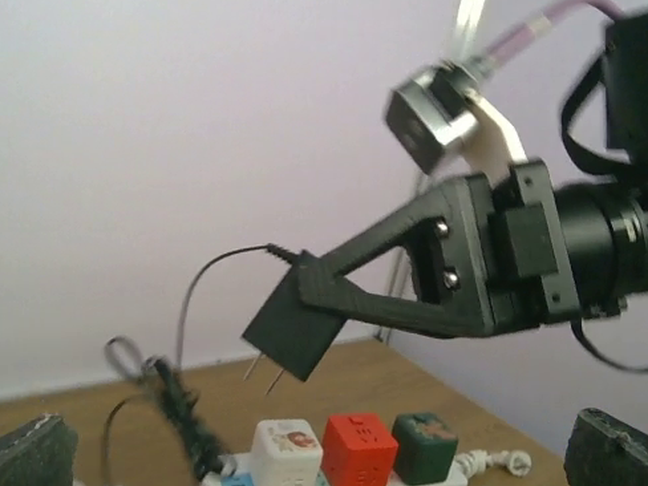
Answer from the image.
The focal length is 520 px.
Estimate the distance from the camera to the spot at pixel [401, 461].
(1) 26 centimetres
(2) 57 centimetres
(2) 57 centimetres
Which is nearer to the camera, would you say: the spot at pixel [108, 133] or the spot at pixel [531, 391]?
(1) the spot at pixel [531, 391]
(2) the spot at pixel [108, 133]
(2) the spot at pixel [108, 133]
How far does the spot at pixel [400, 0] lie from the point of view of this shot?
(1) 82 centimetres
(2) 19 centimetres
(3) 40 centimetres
(1) 82 centimetres
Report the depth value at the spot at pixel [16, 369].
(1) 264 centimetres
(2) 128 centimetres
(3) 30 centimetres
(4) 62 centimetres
(4) 62 centimetres
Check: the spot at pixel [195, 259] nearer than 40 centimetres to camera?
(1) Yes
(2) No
(2) No
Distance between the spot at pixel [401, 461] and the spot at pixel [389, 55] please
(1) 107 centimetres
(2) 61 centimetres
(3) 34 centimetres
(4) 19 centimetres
(2) 61 centimetres
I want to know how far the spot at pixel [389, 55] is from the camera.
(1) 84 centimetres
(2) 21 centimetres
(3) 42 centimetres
(1) 84 centimetres
